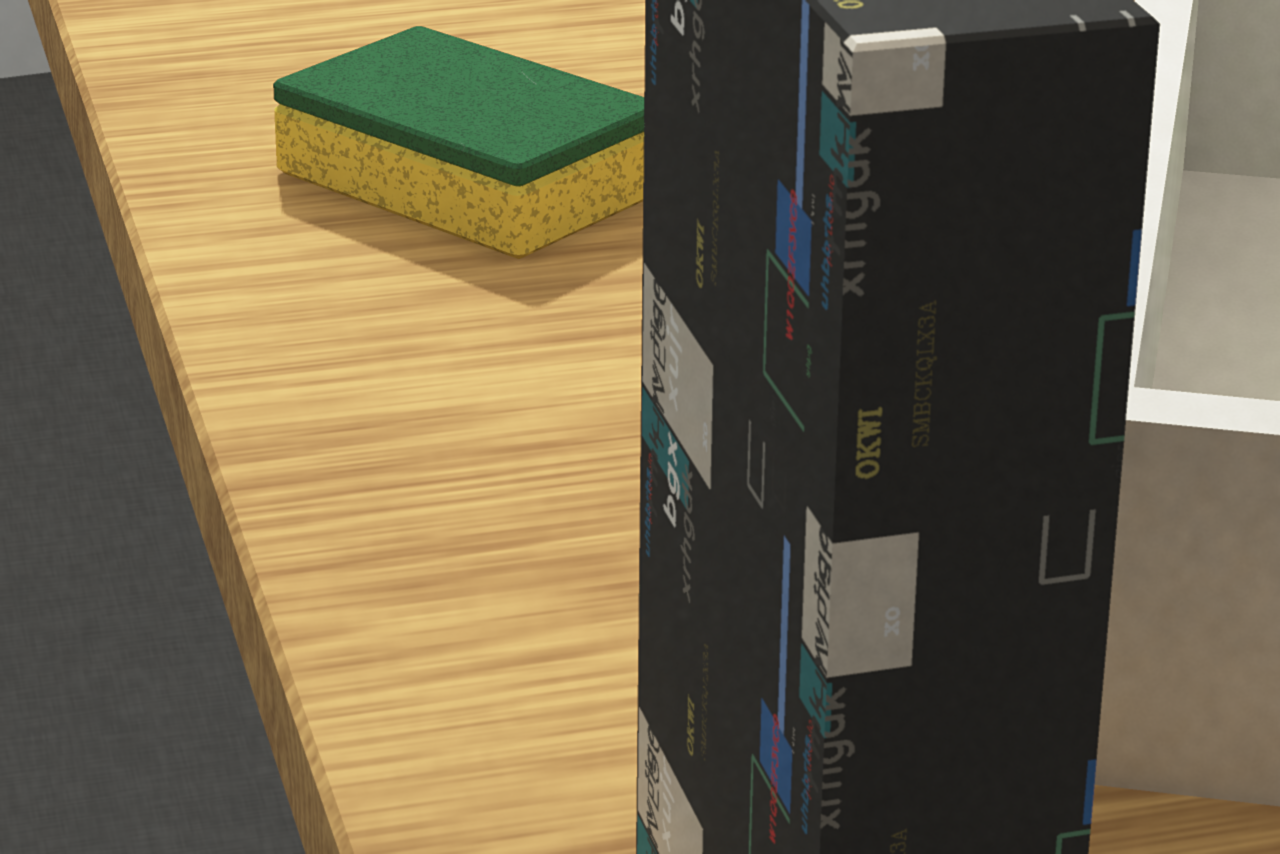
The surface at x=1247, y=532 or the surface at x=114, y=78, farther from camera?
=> the surface at x=114, y=78
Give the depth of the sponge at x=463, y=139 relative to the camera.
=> 81.0cm
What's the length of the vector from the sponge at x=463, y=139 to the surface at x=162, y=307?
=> 8.5cm
